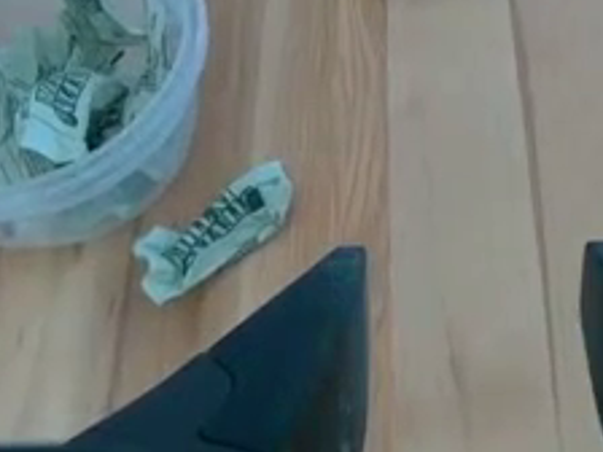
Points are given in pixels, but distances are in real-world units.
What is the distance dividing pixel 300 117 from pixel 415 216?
0.053 m

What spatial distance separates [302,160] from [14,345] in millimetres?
99

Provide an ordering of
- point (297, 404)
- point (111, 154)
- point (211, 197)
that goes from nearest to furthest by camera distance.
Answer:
point (297, 404), point (111, 154), point (211, 197)

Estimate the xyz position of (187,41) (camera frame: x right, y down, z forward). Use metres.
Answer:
(-0.030, -0.050, 0.238)

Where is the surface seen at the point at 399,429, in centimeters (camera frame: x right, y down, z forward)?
(2.7, 5.3, 23.6)

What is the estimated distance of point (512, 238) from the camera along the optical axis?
25.8cm

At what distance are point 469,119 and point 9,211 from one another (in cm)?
14.1

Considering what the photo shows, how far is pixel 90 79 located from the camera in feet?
0.860

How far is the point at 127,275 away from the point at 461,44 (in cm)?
13.3

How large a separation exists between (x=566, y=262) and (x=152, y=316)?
0.121 m

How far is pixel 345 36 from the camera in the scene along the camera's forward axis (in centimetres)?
30.2

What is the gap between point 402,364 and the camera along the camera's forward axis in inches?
9.62

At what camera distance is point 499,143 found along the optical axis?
274 millimetres

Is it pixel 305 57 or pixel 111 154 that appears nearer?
pixel 111 154

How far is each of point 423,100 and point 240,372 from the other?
223 millimetres

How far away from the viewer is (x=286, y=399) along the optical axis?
0.227 feet

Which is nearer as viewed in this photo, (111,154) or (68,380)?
(111,154)

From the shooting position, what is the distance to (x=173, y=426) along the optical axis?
6.6cm

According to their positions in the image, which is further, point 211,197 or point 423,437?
point 211,197

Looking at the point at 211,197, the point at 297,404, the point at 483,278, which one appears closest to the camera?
the point at 297,404

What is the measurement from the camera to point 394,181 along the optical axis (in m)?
0.272

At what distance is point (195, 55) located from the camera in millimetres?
237

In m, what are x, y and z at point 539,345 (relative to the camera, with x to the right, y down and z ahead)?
(0.067, 0.033, 0.241)
